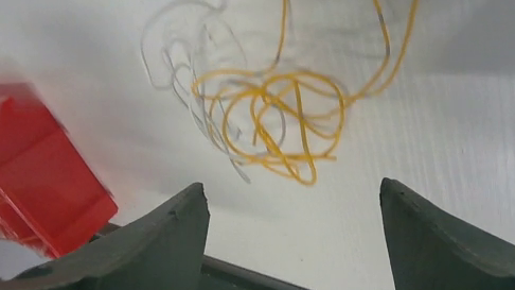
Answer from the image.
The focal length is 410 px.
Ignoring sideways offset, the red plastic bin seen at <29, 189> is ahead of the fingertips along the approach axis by 0.13 metres.
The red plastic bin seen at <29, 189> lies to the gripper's left.
